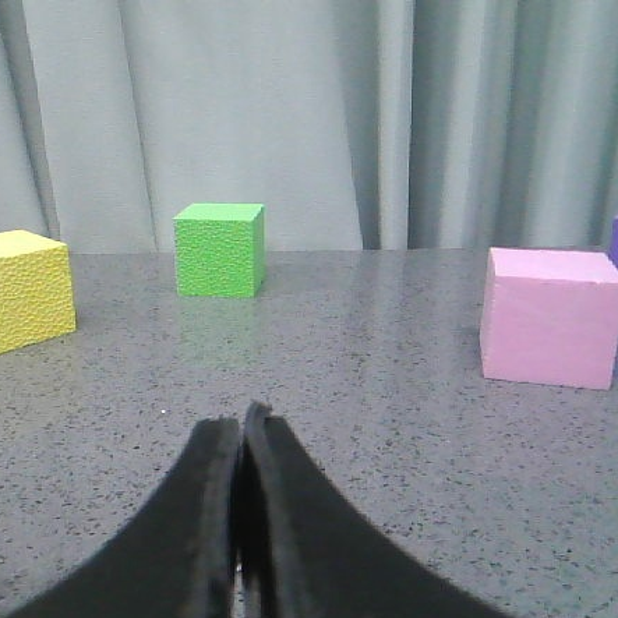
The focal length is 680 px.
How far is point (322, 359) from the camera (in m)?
0.405
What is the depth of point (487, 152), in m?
0.651
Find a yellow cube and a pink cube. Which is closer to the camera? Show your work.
Yellow cube: at (7, 292), depth ~ 41.4 cm
Pink cube: at (553, 303), depth ~ 35.4 cm
Depths: 35.4 < 41.4
Closer: pink cube
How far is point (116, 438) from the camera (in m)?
0.322
